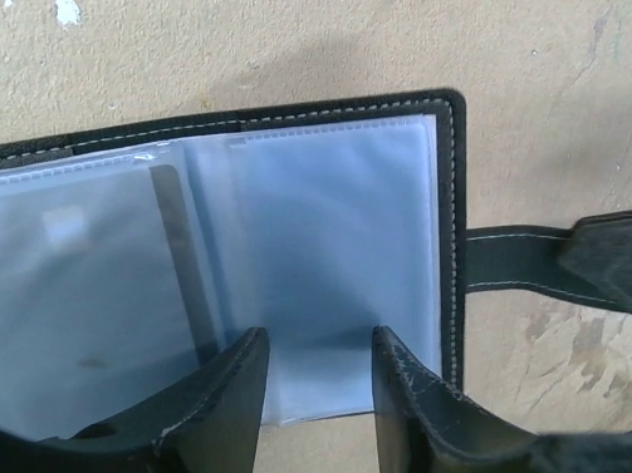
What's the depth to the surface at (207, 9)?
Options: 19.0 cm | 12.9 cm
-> 12.9 cm
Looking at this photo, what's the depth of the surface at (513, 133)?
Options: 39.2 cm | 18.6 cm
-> 18.6 cm
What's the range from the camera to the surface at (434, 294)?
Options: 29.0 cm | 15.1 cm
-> 15.1 cm
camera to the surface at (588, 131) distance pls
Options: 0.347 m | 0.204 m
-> 0.204 m
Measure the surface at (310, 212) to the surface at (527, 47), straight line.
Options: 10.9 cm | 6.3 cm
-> 10.9 cm
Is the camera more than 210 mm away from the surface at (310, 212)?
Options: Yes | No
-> No
